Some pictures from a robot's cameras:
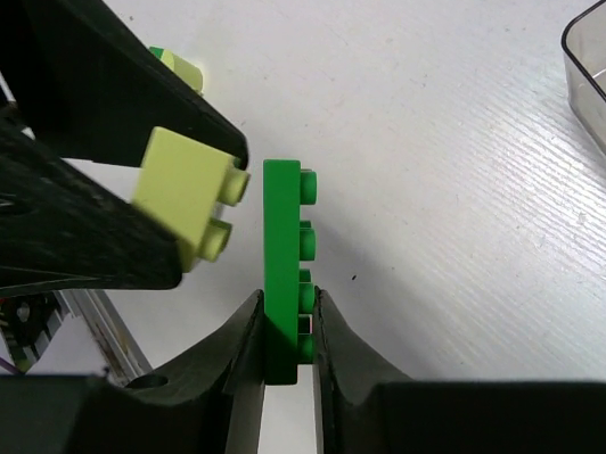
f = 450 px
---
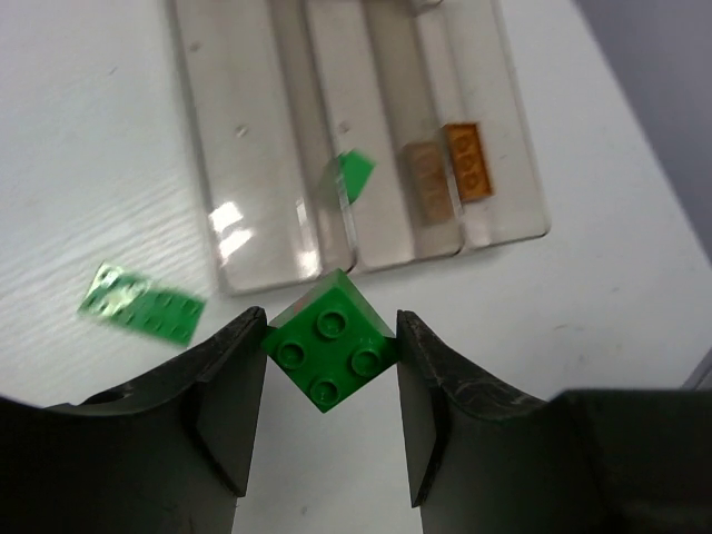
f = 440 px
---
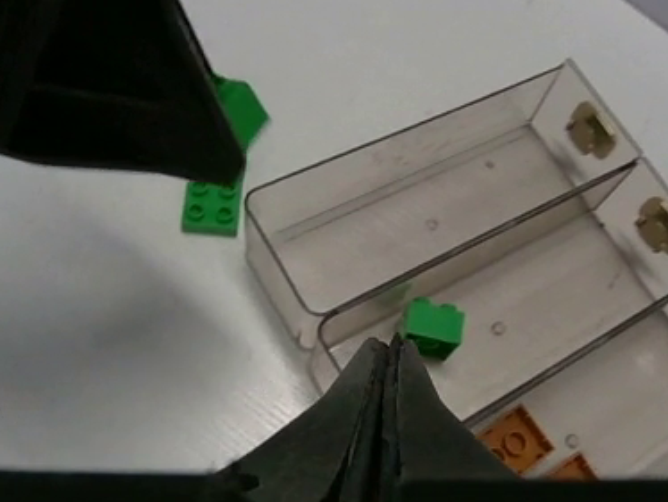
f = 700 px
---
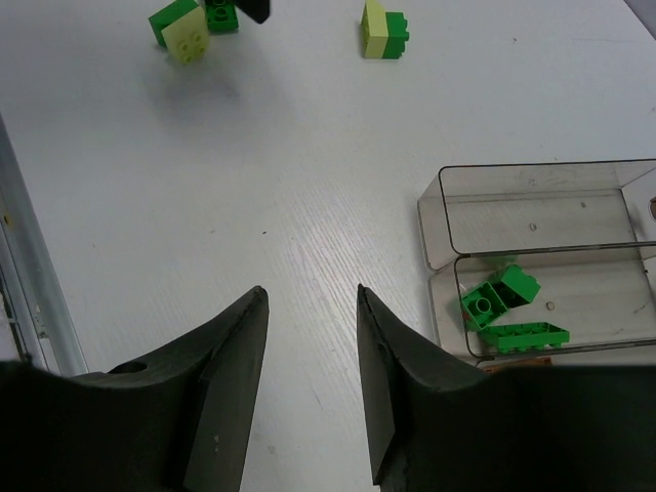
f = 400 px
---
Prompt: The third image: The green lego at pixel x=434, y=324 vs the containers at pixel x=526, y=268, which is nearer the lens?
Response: The green lego is in front.

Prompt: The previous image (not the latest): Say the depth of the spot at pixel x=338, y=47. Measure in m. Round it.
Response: About 0.49 m from the camera.

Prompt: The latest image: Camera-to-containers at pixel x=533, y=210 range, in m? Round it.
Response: 0.40 m, roughly.

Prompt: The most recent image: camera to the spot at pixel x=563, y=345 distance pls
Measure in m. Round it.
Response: Roughly 0.36 m.

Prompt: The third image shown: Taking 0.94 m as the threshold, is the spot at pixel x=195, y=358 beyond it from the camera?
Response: Nope

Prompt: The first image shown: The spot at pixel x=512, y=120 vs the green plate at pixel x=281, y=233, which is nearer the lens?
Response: The green plate at pixel x=281, y=233 is nearer the lens.

